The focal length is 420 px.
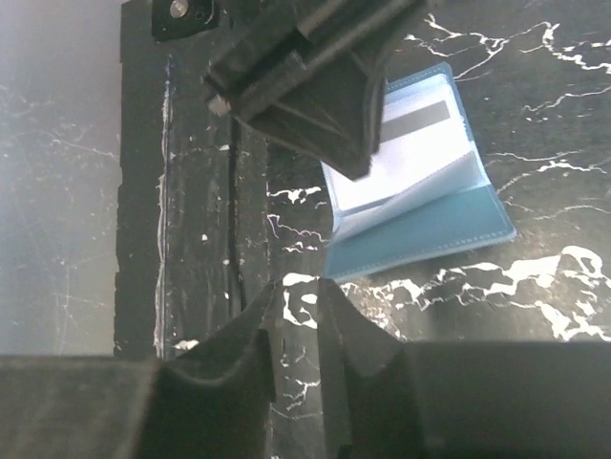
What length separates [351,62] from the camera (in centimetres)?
16.4

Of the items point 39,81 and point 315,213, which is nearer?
point 315,213

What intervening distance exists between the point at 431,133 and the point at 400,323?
12.6 cm

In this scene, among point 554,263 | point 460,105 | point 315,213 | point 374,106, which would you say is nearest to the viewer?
point 374,106

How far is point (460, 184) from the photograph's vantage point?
25.1cm

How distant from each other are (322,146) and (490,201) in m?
0.100

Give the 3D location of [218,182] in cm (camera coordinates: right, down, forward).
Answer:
(-7.4, -4.0, 34.9)

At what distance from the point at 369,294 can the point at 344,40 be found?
179 mm

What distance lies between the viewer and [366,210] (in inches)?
11.08

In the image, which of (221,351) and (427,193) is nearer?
(221,351)

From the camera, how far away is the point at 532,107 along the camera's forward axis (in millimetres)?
260

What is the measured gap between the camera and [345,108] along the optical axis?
188mm

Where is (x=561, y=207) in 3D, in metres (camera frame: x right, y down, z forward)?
(0.154, -0.013, 0.248)

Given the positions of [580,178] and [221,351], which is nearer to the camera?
[221,351]

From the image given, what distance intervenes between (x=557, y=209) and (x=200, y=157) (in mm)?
271

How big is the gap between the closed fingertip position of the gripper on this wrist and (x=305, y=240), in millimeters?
160

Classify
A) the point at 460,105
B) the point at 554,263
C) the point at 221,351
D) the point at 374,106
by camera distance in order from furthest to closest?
1. the point at 460,105
2. the point at 554,263
3. the point at 374,106
4. the point at 221,351

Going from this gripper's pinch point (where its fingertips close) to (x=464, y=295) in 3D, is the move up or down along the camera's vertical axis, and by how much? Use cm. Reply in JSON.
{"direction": "down", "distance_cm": 2.2}

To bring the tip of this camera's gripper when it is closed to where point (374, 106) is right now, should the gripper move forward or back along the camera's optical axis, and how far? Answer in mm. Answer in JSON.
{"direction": "forward", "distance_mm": 46}

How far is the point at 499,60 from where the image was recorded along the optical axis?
0.890 ft

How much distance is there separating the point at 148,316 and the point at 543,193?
1.031 ft

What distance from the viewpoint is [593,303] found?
0.235 metres

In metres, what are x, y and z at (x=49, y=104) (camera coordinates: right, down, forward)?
(-0.275, -0.134, 0.442)

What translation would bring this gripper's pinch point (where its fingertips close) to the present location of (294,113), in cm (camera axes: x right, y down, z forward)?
(-0.3, -7.3, 4.0)

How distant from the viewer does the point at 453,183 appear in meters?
0.249

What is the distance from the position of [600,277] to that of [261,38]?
226 mm

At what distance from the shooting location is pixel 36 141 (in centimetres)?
44.3
